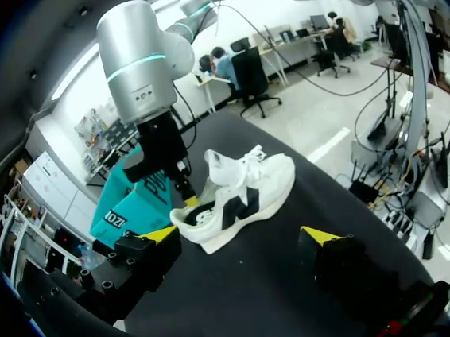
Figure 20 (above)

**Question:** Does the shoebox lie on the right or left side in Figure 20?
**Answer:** left

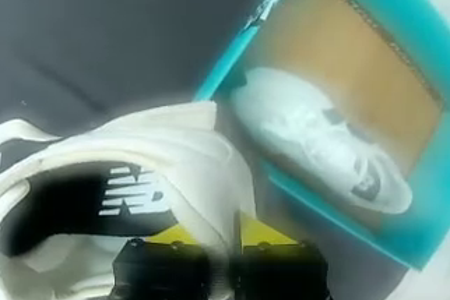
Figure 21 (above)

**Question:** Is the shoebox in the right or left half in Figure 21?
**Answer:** right

